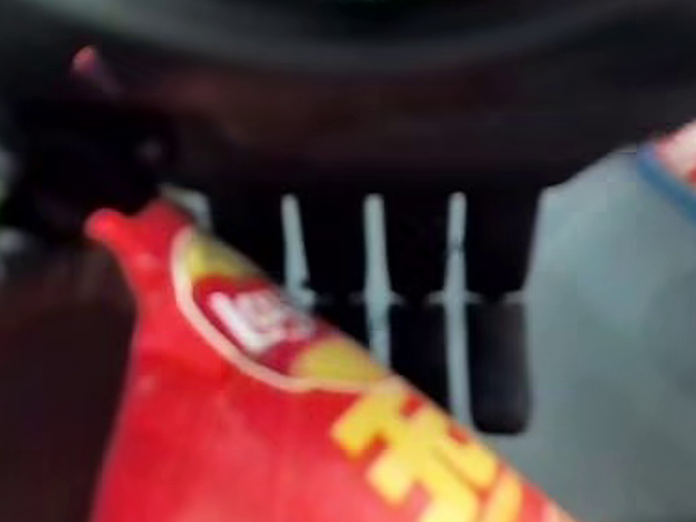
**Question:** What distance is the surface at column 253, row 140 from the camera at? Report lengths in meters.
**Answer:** 0.068

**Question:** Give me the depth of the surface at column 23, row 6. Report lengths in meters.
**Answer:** 0.053

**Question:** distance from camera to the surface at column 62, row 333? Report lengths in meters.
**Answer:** 0.066

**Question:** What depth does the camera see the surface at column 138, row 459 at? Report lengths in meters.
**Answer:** 0.080

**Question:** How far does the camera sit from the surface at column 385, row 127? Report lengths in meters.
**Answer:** 0.063

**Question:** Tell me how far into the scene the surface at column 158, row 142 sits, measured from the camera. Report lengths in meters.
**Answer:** 0.070

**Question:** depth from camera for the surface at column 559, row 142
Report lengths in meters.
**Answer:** 0.064

